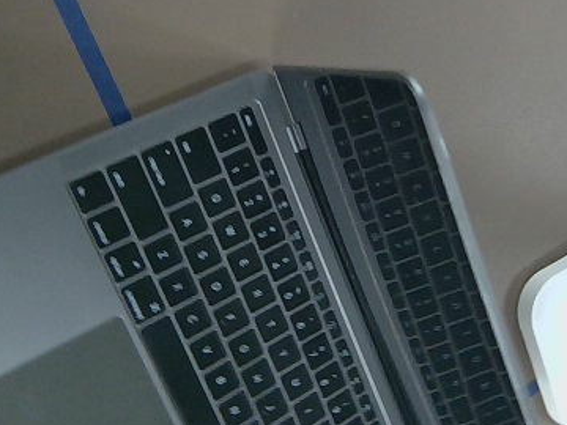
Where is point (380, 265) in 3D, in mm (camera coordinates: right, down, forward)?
(54, 30, 409)

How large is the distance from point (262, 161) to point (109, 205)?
0.081 m

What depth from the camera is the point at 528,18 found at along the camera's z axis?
44.6 centimetres

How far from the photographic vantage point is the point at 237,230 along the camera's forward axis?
1.272ft

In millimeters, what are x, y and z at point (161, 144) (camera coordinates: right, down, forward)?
(-61, -35, 369)

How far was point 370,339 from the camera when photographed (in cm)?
42.6

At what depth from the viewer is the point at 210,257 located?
38.4 cm

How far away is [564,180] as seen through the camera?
1.544 ft

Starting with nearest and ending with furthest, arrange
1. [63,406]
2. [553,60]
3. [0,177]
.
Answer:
[0,177] → [63,406] → [553,60]

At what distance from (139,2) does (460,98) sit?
0.644 feet

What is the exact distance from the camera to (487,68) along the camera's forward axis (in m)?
0.440

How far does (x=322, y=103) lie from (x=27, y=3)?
15.1cm

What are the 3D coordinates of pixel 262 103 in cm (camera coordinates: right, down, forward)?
(-1.1, -5.8, 38.5)

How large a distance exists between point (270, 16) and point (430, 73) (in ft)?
0.344

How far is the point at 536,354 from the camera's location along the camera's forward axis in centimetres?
47.1

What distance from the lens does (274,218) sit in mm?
394

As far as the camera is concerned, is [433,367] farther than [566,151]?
No

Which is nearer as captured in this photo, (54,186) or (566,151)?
(54,186)

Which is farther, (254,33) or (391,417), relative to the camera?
(391,417)

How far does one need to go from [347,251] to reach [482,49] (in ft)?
0.495

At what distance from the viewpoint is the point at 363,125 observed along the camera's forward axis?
0.394 metres

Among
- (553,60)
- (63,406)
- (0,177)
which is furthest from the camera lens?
(553,60)

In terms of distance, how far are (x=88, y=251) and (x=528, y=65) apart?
286mm
